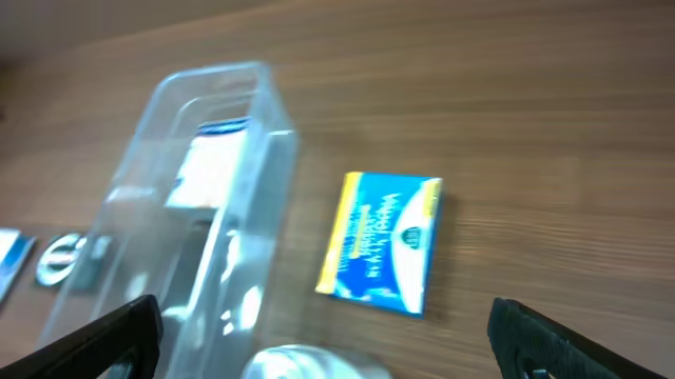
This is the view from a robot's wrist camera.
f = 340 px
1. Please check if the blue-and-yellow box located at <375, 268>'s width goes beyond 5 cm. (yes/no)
yes
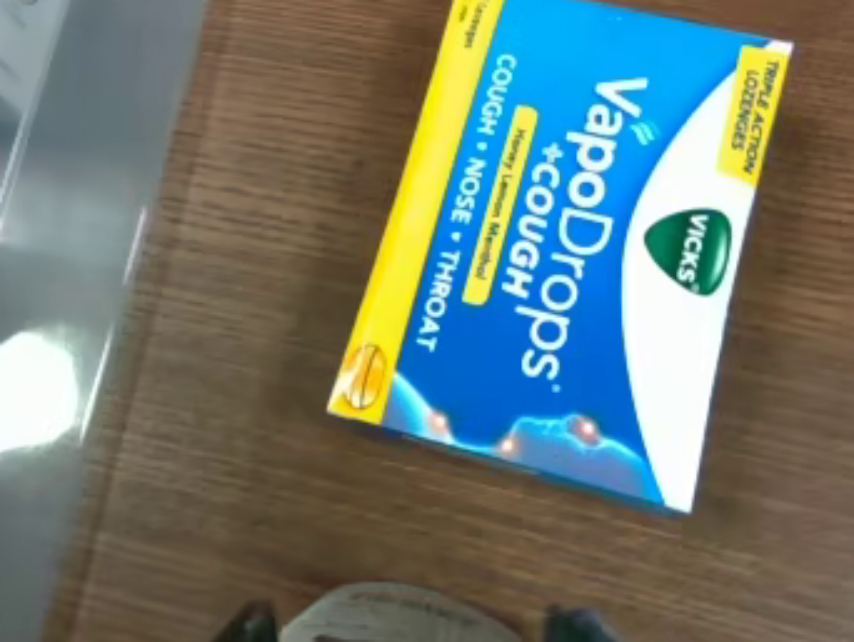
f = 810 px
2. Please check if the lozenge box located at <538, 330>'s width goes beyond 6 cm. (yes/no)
yes
